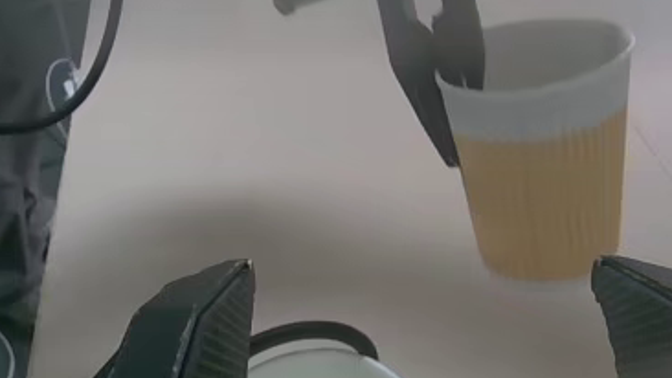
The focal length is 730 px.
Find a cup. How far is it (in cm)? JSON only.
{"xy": [538, 133], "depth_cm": 24.3}
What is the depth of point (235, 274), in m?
0.094
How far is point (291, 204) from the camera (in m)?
0.451
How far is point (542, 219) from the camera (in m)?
0.268
